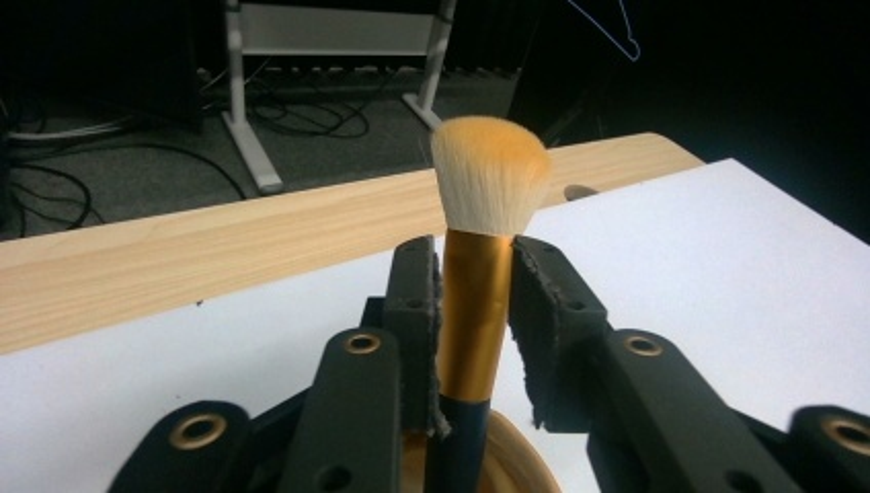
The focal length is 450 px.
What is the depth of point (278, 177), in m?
1.323
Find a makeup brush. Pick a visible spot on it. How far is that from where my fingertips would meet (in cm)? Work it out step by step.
Where the fingertips would meet: pixel (473, 276), depth ≈ 11.4 cm
Makeup brush: pixel (491, 159), depth ≈ 9.1 cm
Ahead = object depth − fingertip depth = 9.1 − 11.4 = -2.3 cm
Right of the fingertips ≈ 0.2 cm
Down from the fingertips ≈ -2.5 cm
Distance = √(ahead² + right² + down²) = √((-2.3)² + 0.2² + (-2.5)²) = 3.4 cm
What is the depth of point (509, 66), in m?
2.397
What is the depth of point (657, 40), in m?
1.155
